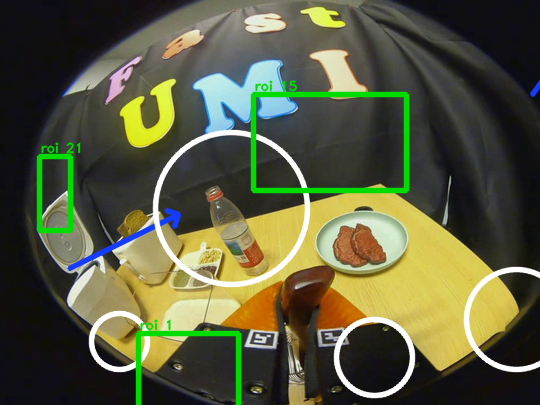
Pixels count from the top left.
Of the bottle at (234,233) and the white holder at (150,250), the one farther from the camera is the white holder.
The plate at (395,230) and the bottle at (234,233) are 13.1 inches apart.
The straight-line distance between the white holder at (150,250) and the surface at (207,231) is 10.5 inches.
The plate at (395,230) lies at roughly 12.5 inches from the camera.
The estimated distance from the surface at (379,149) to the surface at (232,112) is 23.5 inches.
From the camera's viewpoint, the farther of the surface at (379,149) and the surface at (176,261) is the surface at (379,149).
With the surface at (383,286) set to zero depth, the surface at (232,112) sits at 13.9 inches.
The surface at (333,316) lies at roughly 3.2 inches from the camera.
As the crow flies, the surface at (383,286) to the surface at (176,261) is 22.9 inches.
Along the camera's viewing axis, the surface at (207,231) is 26.0 inches out.
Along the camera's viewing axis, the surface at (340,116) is 22.2 inches out.
